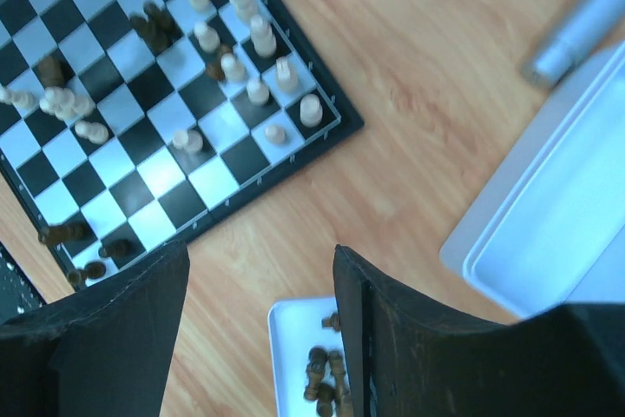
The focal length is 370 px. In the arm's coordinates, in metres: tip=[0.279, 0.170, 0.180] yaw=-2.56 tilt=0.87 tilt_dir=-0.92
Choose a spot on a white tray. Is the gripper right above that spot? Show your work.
White tray: pixel (297, 332)
Spot straight below the gripper: (288, 226)
Error right in the image ≈ 0.006 m
Error up in the image ≈ -0.090 m
Image right, in the arm's axes = (cos(yaw), sin(yaw)) = (cos(-2.56), sin(-2.56)) = (-0.836, -0.549)
Image up, in the arm's axes = (-sin(yaw), cos(yaw)) = (0.549, -0.836)
Move = error right * image right + error up * image up = 0.006 * (-0.836, -0.549) + (-0.090) * (0.549, -0.836) = (-0.054, 0.072) m
Goal = tip + move = (0.279, 0.170) + (-0.054, 0.072) = (0.225, 0.242) m
Length of the move = sqrt((-0.054)^2 + 0.072^2) = 0.090 m
Lined up (within 0.02 m)? 0.090 >= 0.02, so no
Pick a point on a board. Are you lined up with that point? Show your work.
Board: pixel (151, 193)
Spot straight below the gripper: (288, 226)
Error right in the image ≈ -0.114 m
Error up in the image ≈ 0.029 m
Image right, in the arm's axes = (cos(yaw), sin(yaw)) = (cos(-2.56), sin(-2.56)) = (-0.836, -0.549)
Image up, in the arm's axes = (-sin(yaw), cos(yaw)) = (0.549, -0.836)
Move = error right * image right + error up * image up = -0.114 * (-0.836, -0.549) + 0.029 * (0.549, -0.836) = (0.111, 0.038) m
Goal = tip + move = (0.279, 0.170) + (0.111, 0.038) = (0.390, 0.208) m
Length of the move = sqrt(0.111^2 + 0.038^2) = 0.117 m
Lined up (within 0.02 m)? 0.117 >= 0.02, so no
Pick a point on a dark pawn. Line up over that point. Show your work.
Dark pawn: pixel (117, 248)
Spot straight below the gripper: (288, 226)
Error right in the image ≈ -0.138 m
Error up in the image ≈ -0.016 m
Image right, in the arm's axes = (cos(yaw), sin(yaw)) = (cos(-2.56), sin(-2.56)) = (-0.836, -0.549)
Image up, in the arm's axes = (-sin(yaw), cos(yaw)) = (0.549, -0.836)
Move = error right * image right + error up * image up = -0.138 * (-0.836, -0.549) + (-0.016) * (0.549, -0.836) = (0.107, 0.089) m
Goal = tip + move = (0.279, 0.170) + (0.107, 0.089) = (0.386, 0.259) m
Length of the move = sqrt(0.107^2 + 0.089^2) = 0.139 m
Lined up before moving (within 0.02 m)? 0.139 >= 0.02, so no
